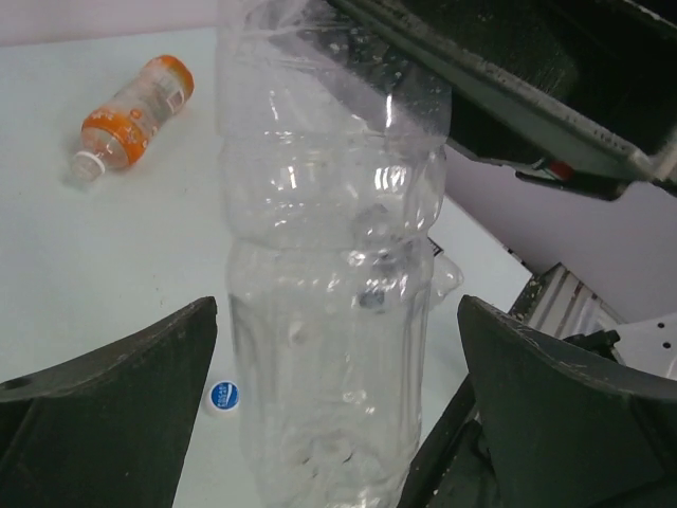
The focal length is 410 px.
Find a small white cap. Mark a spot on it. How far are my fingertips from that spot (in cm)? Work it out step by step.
Where the fingertips would meet: pixel (337, 306), depth ≈ 14.9 cm
Small white cap: pixel (222, 399), depth ≈ 37.5 cm
Forward = object depth - fingertip depth = 37.5 - 14.9 = 22.6 cm
Right of the fingertips ≈ -10.7 cm
Down from the fingertips ≈ 11.2 cm
Total distance = √(forward² + right² + down²) = √(22.6² + (-10.7)² + 11.2²) = 27.4 cm
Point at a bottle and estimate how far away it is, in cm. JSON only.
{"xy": [119, 131], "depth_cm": 44.3}
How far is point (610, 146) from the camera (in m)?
0.079
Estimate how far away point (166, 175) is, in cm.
50.4
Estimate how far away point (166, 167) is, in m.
0.510
